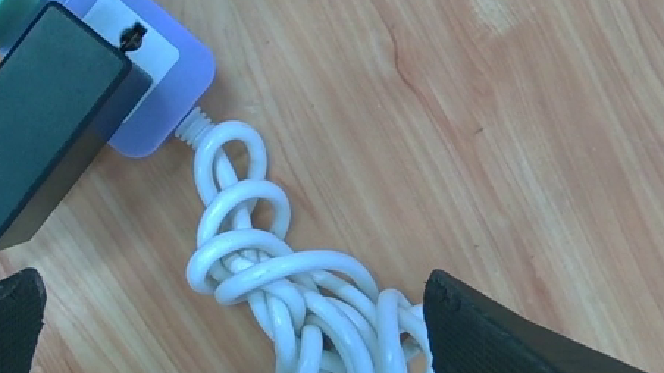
Suppose the image is mirrored across its vertical midline. Is the black adapter then right or left of centre?
[A] left [B] right
[B]
If every pixel's y were replaced by height minus y, which side would the black adapter land on, left or right?
[A] right [B] left
[B]
